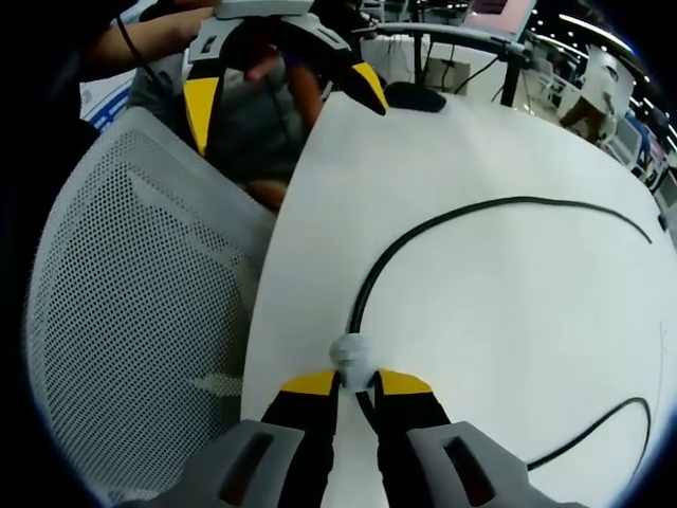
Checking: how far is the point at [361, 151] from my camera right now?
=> 222 mm
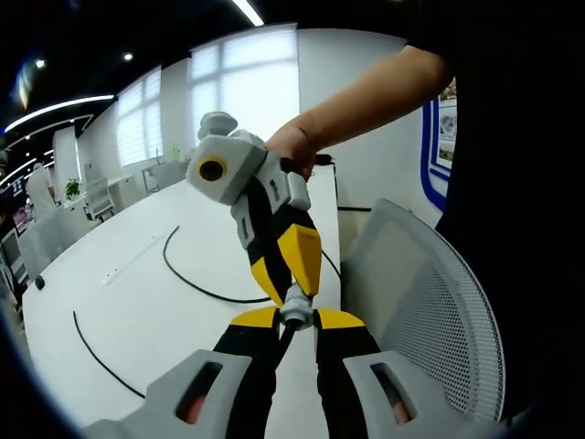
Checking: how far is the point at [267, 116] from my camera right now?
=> 2392 mm
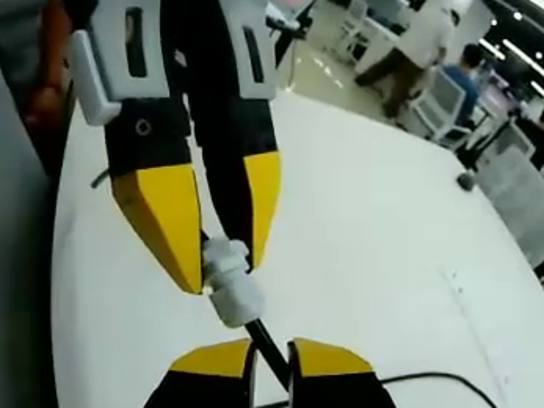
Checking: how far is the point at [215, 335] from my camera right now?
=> 279 mm
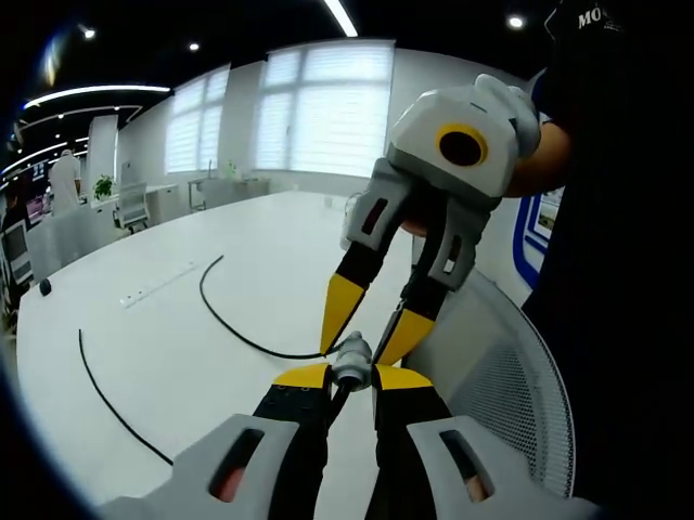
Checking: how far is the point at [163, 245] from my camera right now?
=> 670 mm
